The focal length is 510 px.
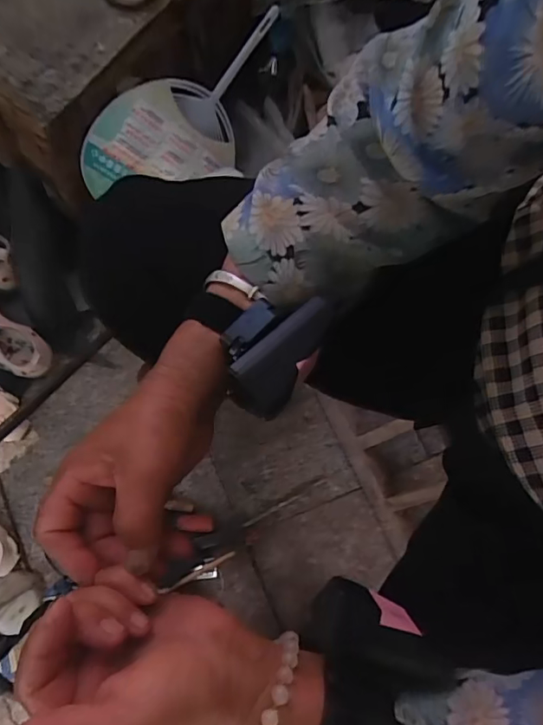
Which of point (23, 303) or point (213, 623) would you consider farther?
point (23, 303)

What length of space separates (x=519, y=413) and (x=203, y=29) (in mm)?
558

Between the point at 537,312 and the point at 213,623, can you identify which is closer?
the point at 213,623

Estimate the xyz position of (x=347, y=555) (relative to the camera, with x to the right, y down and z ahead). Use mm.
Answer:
(106, 276, 700)

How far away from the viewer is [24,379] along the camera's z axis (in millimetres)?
695

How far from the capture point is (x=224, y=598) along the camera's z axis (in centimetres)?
65.9

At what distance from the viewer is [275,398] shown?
0.28 meters

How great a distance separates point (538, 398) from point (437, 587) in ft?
0.53

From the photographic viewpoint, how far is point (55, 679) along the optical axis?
0.20m

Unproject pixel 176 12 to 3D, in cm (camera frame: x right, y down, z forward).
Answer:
(-11.0, -38.1, 60.3)

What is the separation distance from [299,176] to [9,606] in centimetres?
61.9

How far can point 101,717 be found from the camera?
0.18 meters

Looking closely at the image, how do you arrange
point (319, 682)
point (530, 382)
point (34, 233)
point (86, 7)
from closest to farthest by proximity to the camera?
point (319, 682)
point (530, 382)
point (86, 7)
point (34, 233)

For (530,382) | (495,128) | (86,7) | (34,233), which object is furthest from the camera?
(34,233)

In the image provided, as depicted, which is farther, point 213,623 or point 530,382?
point 530,382

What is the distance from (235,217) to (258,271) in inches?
2.00

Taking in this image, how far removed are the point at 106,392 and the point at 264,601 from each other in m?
0.37

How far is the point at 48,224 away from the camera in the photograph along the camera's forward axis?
0.66 m

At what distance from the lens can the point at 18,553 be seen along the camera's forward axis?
63.4cm

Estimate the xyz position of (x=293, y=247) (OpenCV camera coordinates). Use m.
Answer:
(0.011, -0.064, 0.306)

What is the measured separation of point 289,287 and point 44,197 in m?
0.52

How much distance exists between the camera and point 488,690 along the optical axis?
246mm

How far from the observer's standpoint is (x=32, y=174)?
69.1 cm
